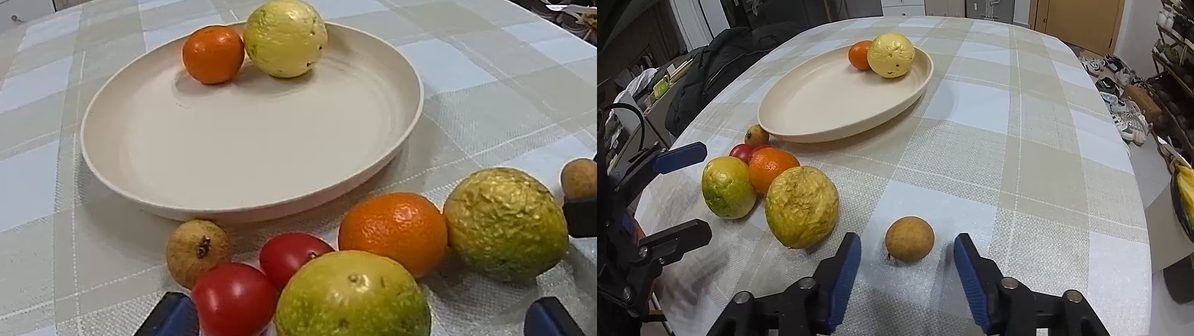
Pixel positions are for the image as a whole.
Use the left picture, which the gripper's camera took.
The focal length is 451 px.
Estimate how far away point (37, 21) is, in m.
0.51
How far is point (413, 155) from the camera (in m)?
0.29
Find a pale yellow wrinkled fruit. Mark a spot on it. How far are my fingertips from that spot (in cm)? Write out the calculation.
Where the fingertips would meet: at (359, 291), depth ≈ 13.1 cm
Pale yellow wrinkled fruit: at (286, 39), depth ≈ 31.8 cm
Ahead = object depth - fingertip depth = 31.8 - 13.1 = 18.7 cm
Right of the fingertips ≈ -5.4 cm
Down from the fingertips ≈ -13.4 cm
Distance = √(ahead² + right² + down²) = √(18.7² + (-5.4)² + (-13.4)²) = 23.6 cm
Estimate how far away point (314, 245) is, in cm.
19.9
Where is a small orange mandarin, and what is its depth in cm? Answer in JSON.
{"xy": [213, 54], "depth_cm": 32.7}
